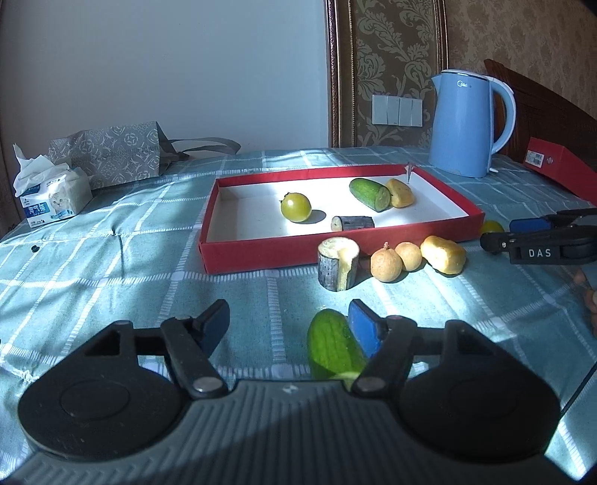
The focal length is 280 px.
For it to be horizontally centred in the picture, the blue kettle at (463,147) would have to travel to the left.
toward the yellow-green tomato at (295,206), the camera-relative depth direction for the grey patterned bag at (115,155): closer
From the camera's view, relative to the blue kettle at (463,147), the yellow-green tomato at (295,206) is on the left.
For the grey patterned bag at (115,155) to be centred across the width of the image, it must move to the right.
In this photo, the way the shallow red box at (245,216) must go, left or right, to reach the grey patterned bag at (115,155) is left.
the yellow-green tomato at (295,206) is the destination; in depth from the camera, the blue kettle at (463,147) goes closer
